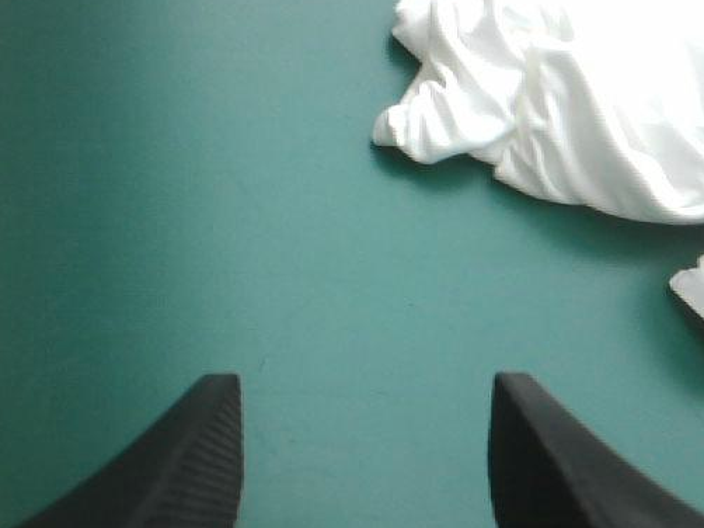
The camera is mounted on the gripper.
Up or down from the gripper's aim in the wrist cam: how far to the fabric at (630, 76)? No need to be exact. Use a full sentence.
Viewed through the wrist-mounted camera, the fabric at (630, 76) is displaced vertically from the gripper's boresight by 3 centimeters up.

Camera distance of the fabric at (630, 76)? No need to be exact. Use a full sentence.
The fabric at (630, 76) sits 33 centimeters from the camera.

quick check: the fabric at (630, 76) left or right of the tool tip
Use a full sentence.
Compared with the jaws, the fabric at (630, 76) is off to the right.

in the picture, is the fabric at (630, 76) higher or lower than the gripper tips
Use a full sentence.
In the picture, the fabric at (630, 76) appears higher than the gripper tips.

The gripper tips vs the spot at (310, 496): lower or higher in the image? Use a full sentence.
In the image, the gripper tips appear higher than the spot at (310, 496).

